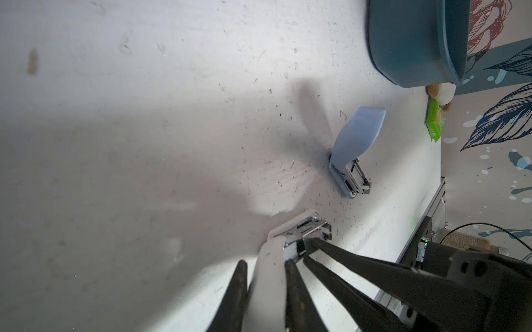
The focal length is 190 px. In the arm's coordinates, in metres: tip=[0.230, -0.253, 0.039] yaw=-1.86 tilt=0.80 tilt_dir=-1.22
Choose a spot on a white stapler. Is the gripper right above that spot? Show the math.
White stapler: pixel (269, 287)
Where the gripper would land: (234, 249)
Gap right in the picture ≈ -0.012 m, ignoring height (the point only appears right of the landing spot because of the viewpoint)
Gap up in the picture ≈ 0.007 m, ignoring height (the point only appears below the landing spot because of the viewpoint)
Picture right, in the arm's axes = (cos(yaw), sin(yaw)) = (cos(-1.86), sin(-1.86)) = (-0.285, -0.958)
Picture up, in the arm's axes = (-sin(yaw), cos(yaw)) = (0.958, -0.285)
Move = gap right * picture right + gap up * picture up = -0.012 * (-0.285, -0.958) + 0.007 * (0.958, -0.285) = (0.010, 0.010) m
Goal = tip + move = (0.230, -0.253) + (0.010, 0.010) = (0.240, -0.243) m
Length of the move = sqrt(0.010^2 + 0.010^2) = 0.014 m
Lined up (within 0.02 m)? 0.014 < 0.02, so yes
